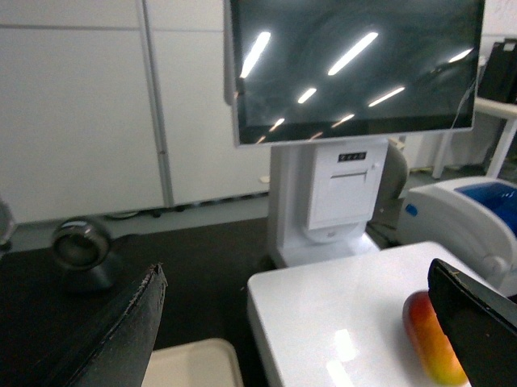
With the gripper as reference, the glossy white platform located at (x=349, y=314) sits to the right.
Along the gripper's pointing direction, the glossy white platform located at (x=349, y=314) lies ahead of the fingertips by 22 centimeters.
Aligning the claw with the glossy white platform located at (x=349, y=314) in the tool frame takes 10 centimeters to the right and 28 centimeters down.
